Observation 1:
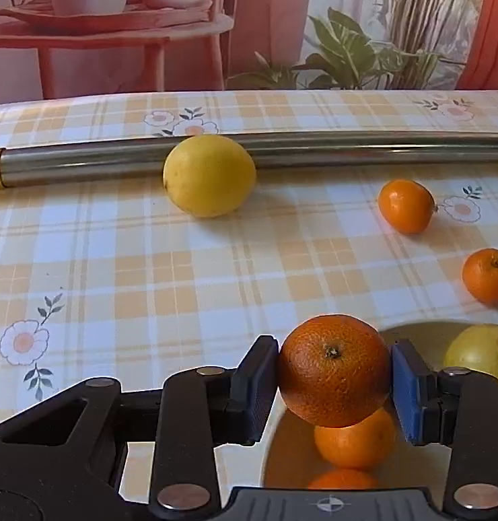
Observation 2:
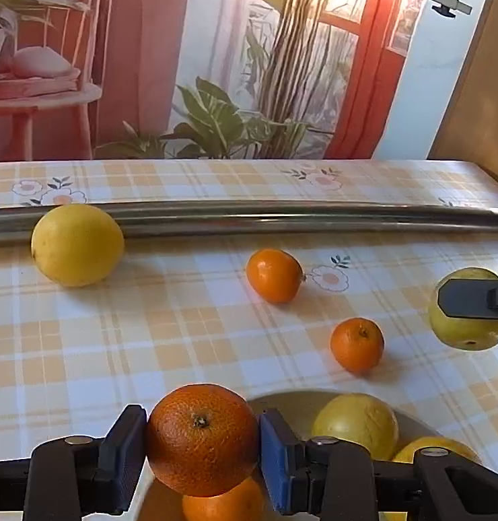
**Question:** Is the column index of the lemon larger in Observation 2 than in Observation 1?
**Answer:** No.

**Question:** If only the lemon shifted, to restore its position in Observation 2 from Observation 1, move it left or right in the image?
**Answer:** Left.

